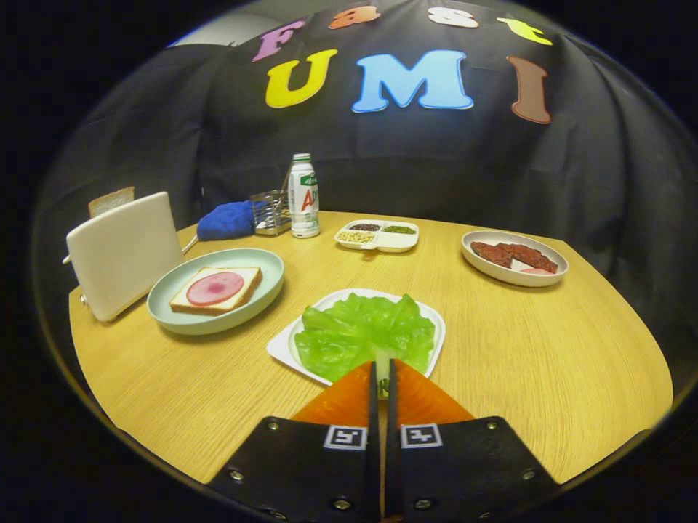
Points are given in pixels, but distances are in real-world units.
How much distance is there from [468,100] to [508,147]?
22.5cm

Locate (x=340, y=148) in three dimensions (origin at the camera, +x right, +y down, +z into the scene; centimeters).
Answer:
(-4.4, -45.6, 75.5)

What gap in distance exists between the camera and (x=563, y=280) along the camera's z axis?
301 millimetres

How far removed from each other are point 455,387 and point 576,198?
2.397 ft

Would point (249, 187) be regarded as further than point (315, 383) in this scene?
Yes

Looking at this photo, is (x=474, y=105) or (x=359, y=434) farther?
(x=474, y=105)

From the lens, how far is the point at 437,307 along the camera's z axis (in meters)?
0.28

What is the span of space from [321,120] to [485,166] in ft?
2.03

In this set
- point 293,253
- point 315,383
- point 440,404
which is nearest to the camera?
point 440,404

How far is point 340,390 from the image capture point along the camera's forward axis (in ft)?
0.36

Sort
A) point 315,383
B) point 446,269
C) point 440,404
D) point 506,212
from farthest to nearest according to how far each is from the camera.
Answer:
point 506,212
point 446,269
point 315,383
point 440,404

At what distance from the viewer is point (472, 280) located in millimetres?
332

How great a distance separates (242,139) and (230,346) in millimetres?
1142

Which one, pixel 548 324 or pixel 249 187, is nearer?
pixel 548 324

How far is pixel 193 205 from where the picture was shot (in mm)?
1041

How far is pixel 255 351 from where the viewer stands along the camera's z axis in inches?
8.74

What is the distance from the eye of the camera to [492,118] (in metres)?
0.50

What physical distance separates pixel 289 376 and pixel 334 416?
0.414 ft

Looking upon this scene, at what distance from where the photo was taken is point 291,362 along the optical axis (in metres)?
0.19

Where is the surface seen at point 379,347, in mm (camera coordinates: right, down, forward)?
(22, 76, 172)

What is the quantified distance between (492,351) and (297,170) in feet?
1.72

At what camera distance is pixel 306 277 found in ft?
1.22

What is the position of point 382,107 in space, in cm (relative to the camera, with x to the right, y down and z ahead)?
(8.6, -61.1, 64.8)
